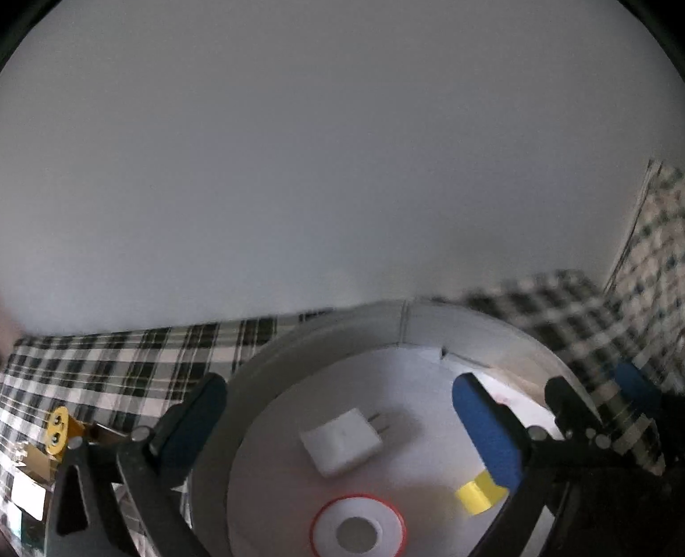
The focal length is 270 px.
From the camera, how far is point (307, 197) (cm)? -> 24.6 cm
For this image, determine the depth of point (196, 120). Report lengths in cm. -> 18.6 cm
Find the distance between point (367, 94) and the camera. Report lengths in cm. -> 19.9 cm
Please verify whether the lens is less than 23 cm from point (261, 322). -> no
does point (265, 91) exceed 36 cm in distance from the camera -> no
